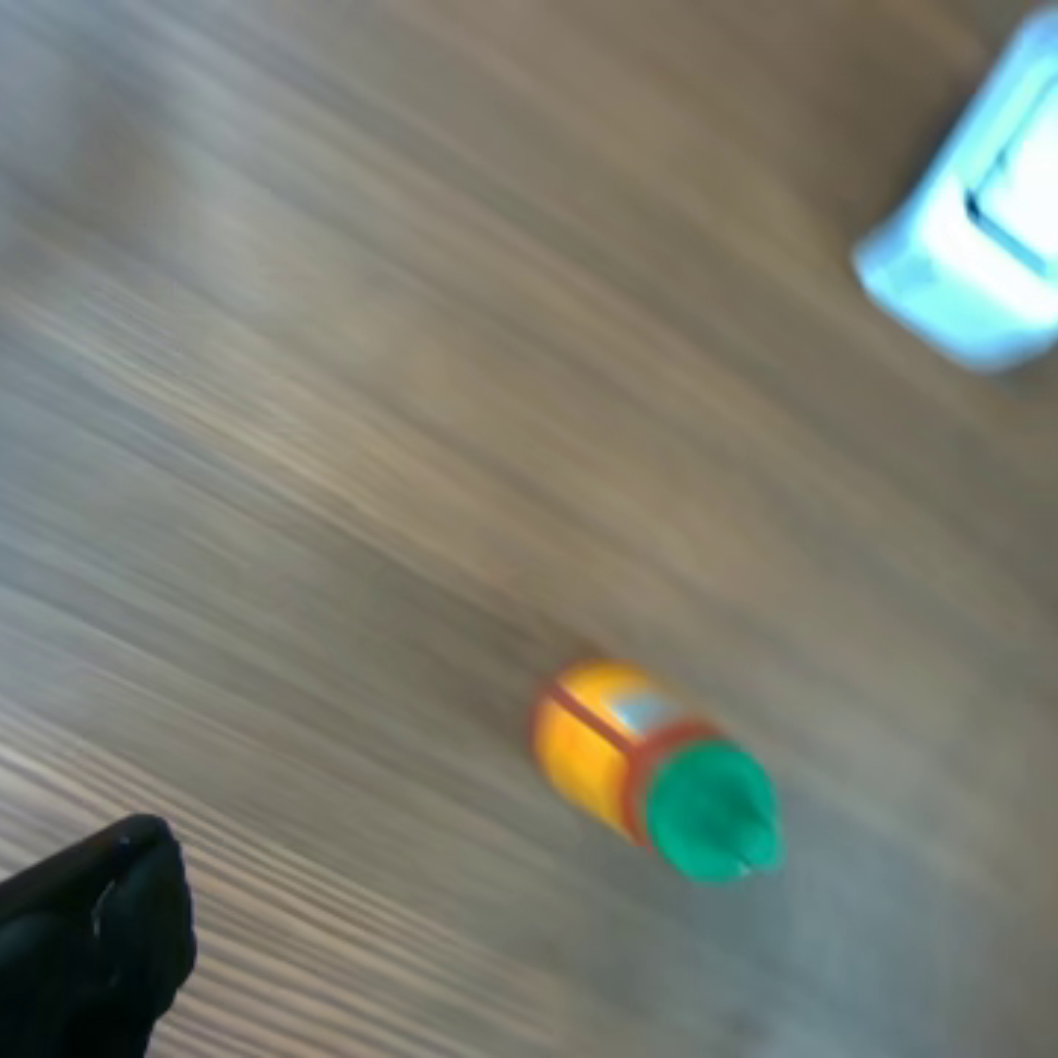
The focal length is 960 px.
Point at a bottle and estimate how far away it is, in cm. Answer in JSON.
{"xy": [642, 762], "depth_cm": 30.4}
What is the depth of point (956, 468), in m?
0.50
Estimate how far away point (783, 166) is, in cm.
46.7
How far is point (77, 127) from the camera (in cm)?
37.2
